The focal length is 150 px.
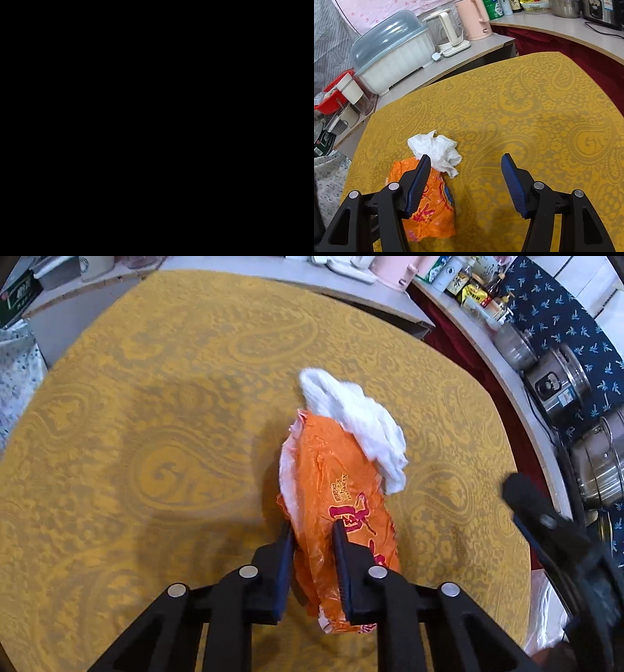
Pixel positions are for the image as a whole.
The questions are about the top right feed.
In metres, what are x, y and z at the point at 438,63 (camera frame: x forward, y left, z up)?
(0.610, 0.138, 0.286)

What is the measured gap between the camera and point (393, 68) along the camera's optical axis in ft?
1.79

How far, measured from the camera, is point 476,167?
20.9cm

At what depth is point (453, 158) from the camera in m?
0.22

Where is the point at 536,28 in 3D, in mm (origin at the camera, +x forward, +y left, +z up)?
(428, -266, 376)

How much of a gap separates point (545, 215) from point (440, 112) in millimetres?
298

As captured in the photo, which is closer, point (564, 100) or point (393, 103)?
point (564, 100)

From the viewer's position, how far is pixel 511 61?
0.36 m

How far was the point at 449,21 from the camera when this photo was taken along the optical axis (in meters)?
0.50

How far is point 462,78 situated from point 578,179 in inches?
14.06

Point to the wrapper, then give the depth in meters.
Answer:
(430,210), 0.157 meters

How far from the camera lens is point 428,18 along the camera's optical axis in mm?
513

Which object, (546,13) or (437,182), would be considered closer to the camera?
(437,182)

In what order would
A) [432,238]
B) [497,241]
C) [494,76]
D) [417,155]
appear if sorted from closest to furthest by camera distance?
1. [497,241]
2. [432,238]
3. [417,155]
4. [494,76]

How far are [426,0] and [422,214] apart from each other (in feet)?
3.00

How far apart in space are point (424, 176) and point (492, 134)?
156 mm

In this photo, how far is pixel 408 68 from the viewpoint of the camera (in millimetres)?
586

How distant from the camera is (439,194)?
17.5cm
